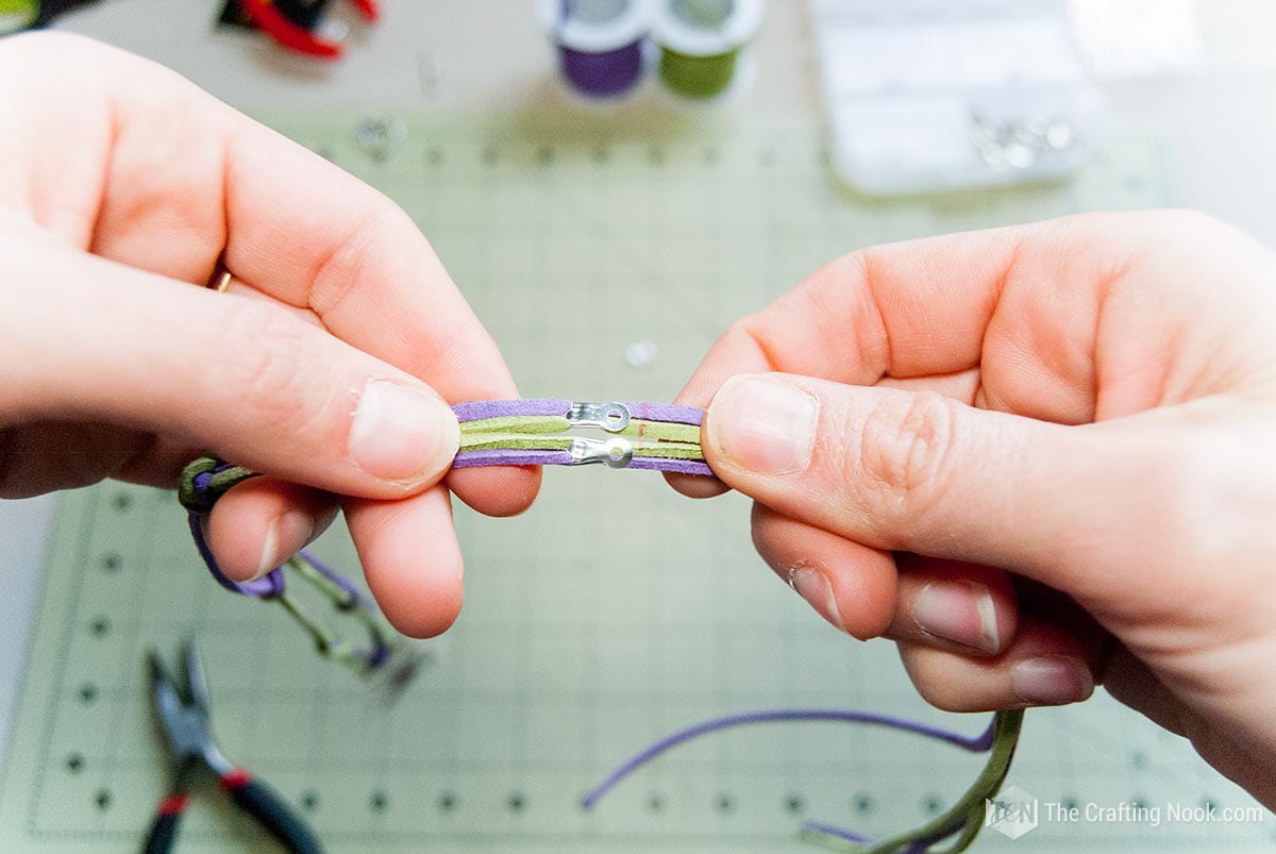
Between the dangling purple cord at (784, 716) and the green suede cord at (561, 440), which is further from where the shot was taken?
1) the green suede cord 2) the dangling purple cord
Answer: 2)
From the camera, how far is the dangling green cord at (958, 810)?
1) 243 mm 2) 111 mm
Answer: 1)
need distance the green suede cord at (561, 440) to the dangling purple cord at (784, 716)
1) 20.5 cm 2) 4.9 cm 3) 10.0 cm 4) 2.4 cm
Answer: 3)
